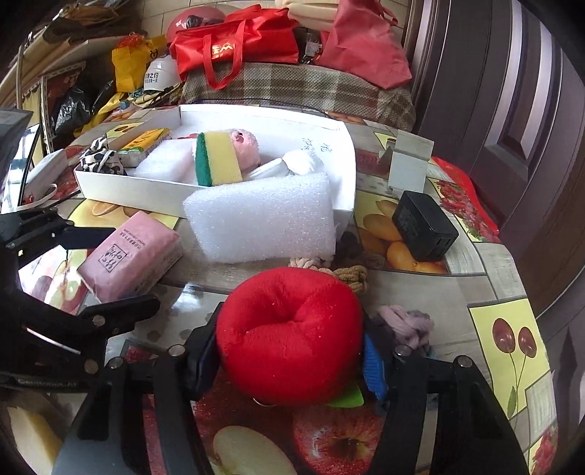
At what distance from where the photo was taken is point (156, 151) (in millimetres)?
203

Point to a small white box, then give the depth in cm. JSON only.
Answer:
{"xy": [410, 161], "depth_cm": 23.3}

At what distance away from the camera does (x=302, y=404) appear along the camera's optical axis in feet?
0.249

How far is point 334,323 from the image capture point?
8.3cm

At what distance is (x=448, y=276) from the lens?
161 millimetres

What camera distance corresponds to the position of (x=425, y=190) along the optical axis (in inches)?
10.23

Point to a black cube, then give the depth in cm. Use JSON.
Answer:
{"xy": [424, 230], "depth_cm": 15.9}

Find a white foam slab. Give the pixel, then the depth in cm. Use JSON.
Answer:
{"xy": [263, 219], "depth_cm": 11.6}

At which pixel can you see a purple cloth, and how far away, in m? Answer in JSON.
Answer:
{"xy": [406, 325], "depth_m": 0.099}

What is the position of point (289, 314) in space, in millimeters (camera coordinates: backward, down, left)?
(-95, 29, 0)

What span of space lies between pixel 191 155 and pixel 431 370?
10.21 inches

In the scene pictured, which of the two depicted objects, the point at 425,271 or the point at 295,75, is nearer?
the point at 425,271

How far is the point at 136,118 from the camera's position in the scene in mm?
388

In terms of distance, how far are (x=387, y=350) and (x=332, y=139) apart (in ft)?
0.995

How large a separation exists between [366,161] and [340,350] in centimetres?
28.4

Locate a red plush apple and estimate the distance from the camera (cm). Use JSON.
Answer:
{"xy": [289, 336], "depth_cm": 8.0}

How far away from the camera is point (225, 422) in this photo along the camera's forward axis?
8.0 centimetres

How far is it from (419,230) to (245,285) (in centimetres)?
14.6

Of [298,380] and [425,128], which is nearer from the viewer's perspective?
[298,380]

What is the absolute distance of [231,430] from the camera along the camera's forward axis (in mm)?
77

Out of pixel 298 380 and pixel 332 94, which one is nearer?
pixel 298 380

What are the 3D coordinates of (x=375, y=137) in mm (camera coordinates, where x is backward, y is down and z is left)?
(-370, -207, -162)
